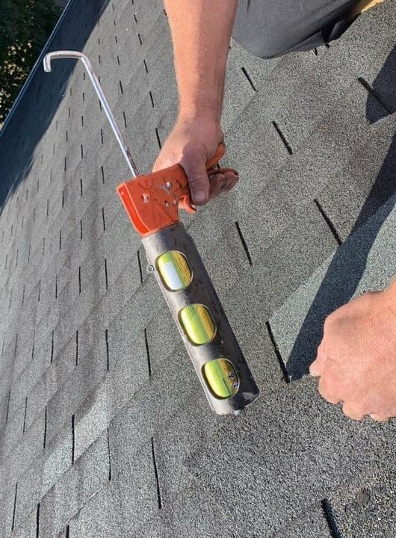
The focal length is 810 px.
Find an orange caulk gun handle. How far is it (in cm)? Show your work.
Position in the image: (161, 196)
Endpoints: (129, 217), (225, 148)
Apparent span = sqrt((225 - 129)**2 + (217 - 148)**2) = 118 px
Real span ~ 14.0 cm
Distance = focal length * real span / apparent span = 810 * 14.0 / 118 = 96.1 cm
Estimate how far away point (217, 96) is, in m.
1.127
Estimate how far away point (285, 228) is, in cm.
105.4
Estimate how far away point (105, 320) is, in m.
1.362
